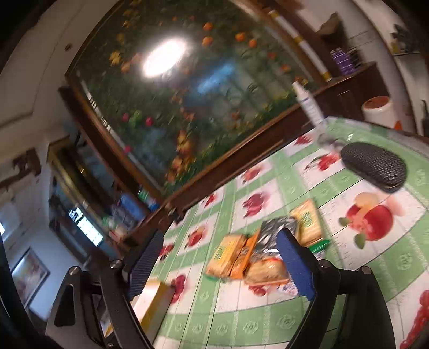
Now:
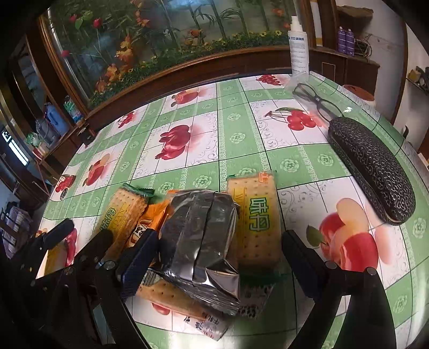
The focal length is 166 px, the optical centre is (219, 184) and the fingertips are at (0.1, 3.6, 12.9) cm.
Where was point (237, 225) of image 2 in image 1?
[296, 228]
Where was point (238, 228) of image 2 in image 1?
[297, 229]
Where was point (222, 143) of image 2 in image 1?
[283, 196]
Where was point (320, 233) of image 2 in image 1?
[346, 218]
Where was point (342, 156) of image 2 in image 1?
[354, 170]
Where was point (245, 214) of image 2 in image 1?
[300, 222]
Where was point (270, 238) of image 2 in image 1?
[315, 227]
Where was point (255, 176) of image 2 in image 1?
[303, 203]
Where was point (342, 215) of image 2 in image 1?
[359, 203]
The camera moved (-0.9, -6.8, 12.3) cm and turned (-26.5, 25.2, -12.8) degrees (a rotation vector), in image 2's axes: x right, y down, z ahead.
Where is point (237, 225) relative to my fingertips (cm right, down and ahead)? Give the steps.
Match in image 1: (296, 228)
Lens distortion: too large to triangulate
Depth ≈ 13.0 cm
Right of the camera = (x − centre x) × depth ÷ focal length = (237 − 219) × 13.0 ÷ 166 = 1.4 cm
Down from the camera = (y − centre y) × depth ÷ focal length = (225 − 184) × 13.0 ÷ 166 = 3.2 cm
Offset = (right, down, depth) − fingertips = (1.4, 3.2, 13.0) − (0.1, 3.6, 12.9) = (1.3, -0.4, 0.1) cm
Would the fingertips close on that exact spot? yes
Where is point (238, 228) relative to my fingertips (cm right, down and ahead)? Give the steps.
Match in image 1: (297, 229)
Lens distortion: too large to triangulate
Depth ≈ 12.7 cm
Right of the camera ≈ 1.6 cm
Down from the camera ≈ 3.5 cm
Offset = (right, down, depth) − fingertips = (1.6, 3.5, 12.7) − (0.1, 3.6, 12.9) = (1.5, -0.1, -0.2) cm
Would the fingertips close on that exact spot? yes
